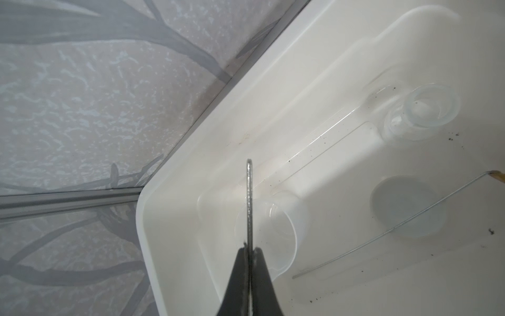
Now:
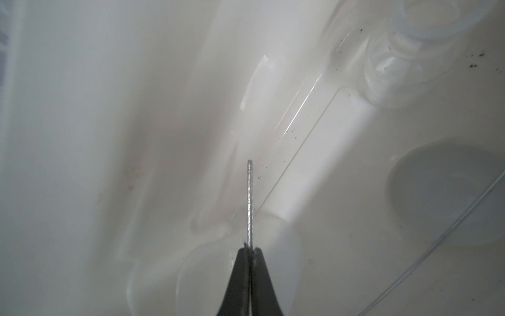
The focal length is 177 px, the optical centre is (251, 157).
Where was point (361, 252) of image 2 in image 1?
[343, 227]
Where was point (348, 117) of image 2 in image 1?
[364, 142]
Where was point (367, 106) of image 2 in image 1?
[379, 140]
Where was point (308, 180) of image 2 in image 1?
[324, 173]
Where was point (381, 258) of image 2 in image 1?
[354, 234]
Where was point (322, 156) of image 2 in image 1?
[338, 161]
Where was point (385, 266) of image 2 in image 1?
[355, 239]
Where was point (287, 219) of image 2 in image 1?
[300, 195]
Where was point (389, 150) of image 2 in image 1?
[382, 172]
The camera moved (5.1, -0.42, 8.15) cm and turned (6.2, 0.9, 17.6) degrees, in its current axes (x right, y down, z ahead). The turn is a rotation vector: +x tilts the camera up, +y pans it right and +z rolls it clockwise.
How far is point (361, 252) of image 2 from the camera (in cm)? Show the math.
Match in image 1: (343, 227)
Lens distortion: small, but non-square pixels can throw off triangulation
Depth ≈ 15.4 cm
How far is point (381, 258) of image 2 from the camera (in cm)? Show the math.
Match in image 1: (354, 234)
Lens distortion: small, but non-square pixels can throw off triangulation
Depth ≈ 14.7 cm
